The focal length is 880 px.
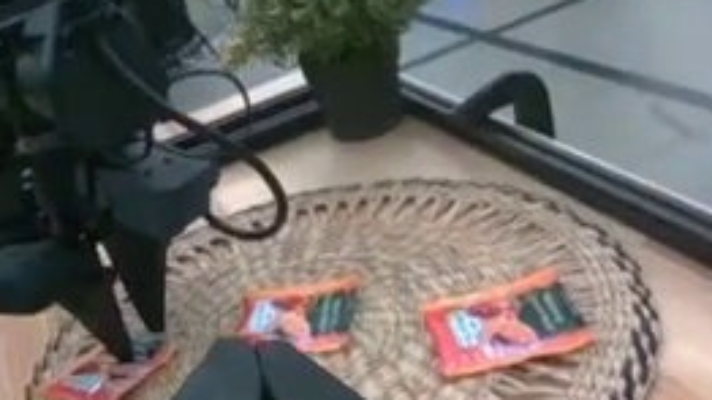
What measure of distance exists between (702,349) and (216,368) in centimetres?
42.2

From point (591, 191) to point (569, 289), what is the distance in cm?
10.5

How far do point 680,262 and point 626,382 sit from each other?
0.364ft

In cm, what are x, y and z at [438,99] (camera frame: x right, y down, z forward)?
(6.6, -8.6, 79.1)

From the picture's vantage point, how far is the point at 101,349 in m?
0.57

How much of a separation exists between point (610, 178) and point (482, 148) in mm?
129

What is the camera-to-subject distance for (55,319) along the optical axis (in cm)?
62.6

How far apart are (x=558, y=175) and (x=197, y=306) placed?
0.857 ft

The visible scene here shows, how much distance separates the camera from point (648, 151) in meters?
2.77

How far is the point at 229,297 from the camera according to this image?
23.59 inches

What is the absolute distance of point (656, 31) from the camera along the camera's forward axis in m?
3.53

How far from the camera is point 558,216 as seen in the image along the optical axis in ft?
1.96

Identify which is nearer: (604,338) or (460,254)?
(604,338)

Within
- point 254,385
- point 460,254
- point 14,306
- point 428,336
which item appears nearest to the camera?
point 254,385

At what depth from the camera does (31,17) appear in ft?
1.40

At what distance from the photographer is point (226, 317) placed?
1.888 ft

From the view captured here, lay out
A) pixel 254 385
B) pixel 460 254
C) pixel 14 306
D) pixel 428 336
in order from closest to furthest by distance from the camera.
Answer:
pixel 254 385, pixel 14 306, pixel 428 336, pixel 460 254

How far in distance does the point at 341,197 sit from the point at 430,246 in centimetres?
11.3

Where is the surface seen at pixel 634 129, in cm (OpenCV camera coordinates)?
(81.4, -21.1, 290.3)

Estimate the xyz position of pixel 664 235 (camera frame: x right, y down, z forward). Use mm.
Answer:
(172, 21, 557)

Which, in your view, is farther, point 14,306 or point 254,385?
point 14,306

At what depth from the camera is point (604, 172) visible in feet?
2.03
